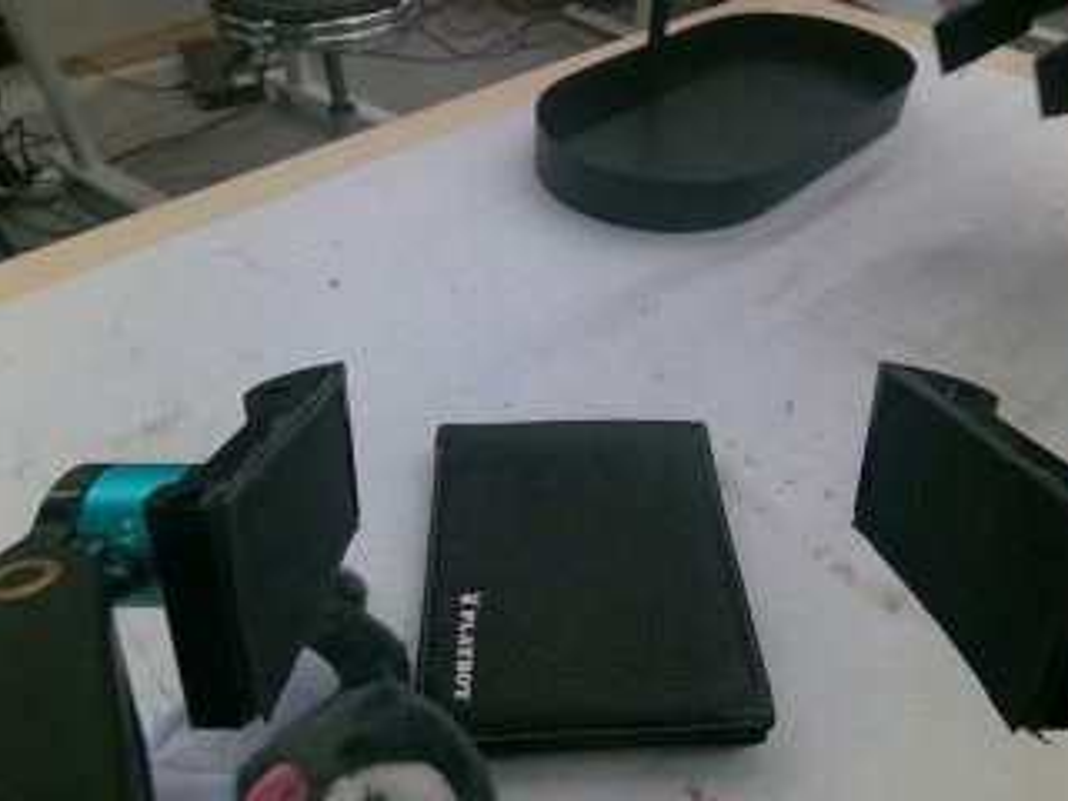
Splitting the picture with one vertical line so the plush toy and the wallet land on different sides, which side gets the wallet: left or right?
Right

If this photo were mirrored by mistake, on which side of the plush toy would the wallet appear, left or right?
Left

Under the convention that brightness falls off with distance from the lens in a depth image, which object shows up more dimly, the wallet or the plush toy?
The wallet

